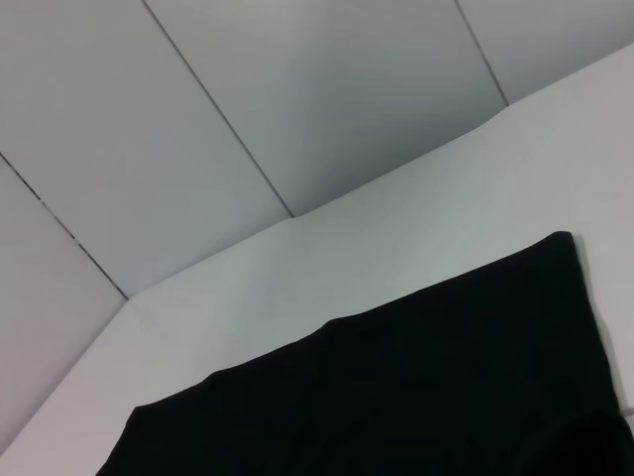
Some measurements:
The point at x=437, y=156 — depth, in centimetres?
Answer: 86.0 centimetres
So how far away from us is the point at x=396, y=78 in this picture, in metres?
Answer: 0.902 metres
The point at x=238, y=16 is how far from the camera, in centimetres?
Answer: 87.8 centimetres
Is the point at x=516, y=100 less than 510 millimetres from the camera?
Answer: no
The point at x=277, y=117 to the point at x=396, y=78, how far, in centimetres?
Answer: 19.3 centimetres
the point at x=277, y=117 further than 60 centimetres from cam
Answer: yes
